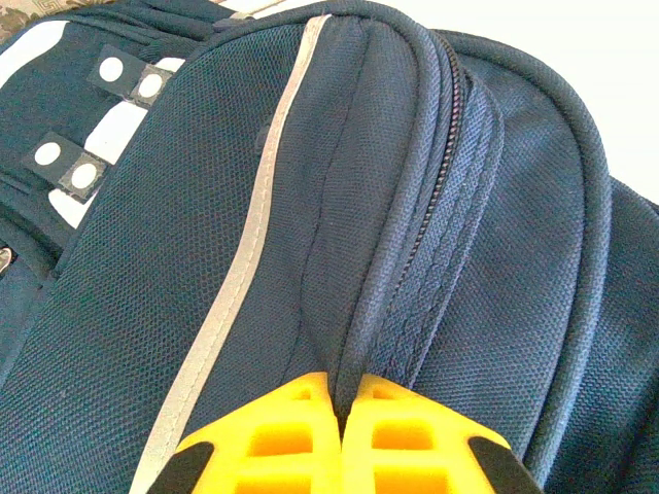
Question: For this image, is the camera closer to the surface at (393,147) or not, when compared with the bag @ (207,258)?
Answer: yes

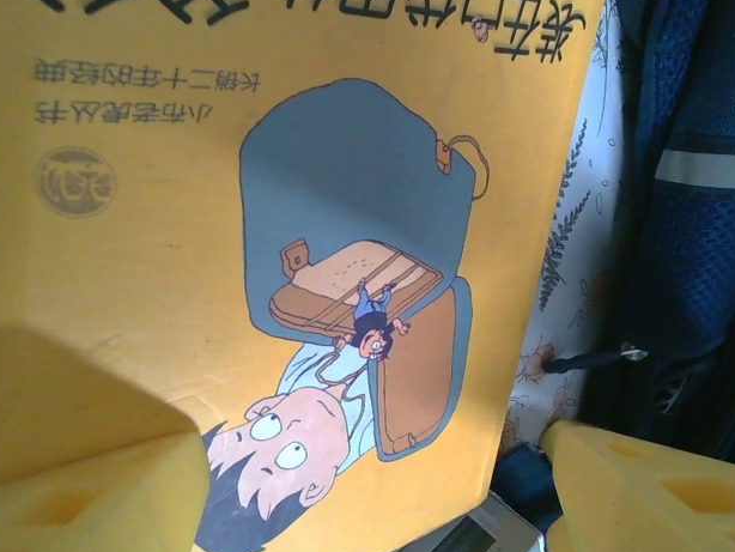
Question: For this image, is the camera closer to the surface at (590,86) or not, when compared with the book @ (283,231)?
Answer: no

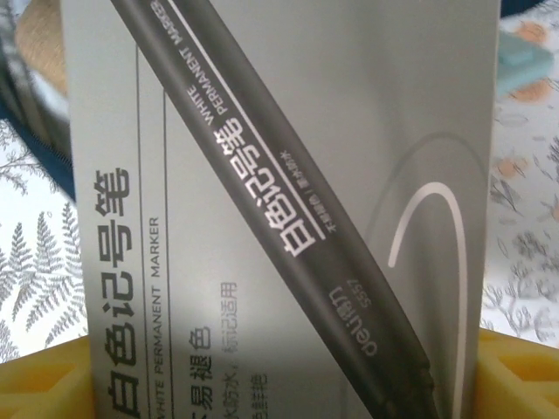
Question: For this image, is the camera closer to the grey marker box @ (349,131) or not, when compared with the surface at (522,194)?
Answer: yes

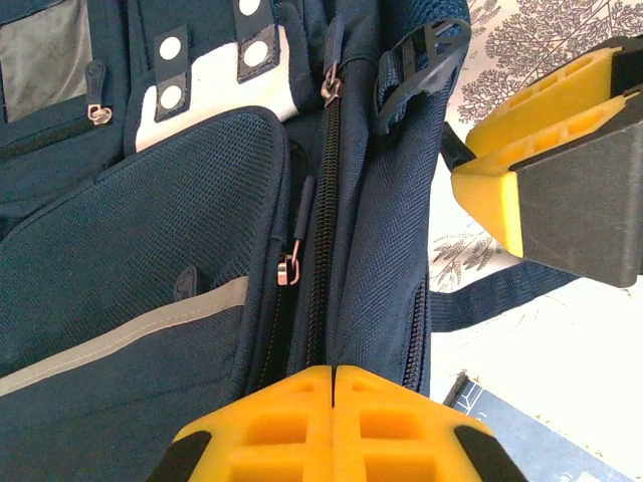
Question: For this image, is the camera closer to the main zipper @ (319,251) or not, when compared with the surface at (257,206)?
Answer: yes

